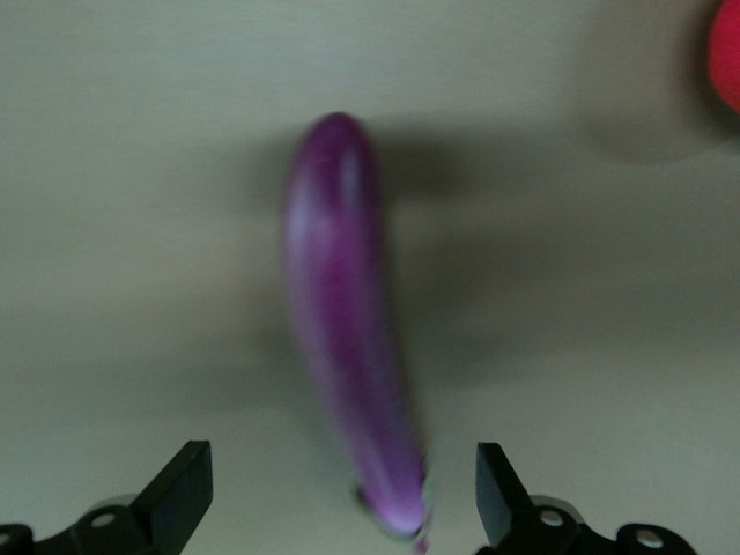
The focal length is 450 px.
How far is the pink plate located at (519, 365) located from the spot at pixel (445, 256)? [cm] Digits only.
no pink plate in this image
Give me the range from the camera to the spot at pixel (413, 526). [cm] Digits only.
24.7
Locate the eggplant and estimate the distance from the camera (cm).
(348, 360), 19.9 centimetres
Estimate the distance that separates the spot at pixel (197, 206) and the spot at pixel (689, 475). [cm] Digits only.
32.0
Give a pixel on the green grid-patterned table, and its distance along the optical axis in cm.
not found
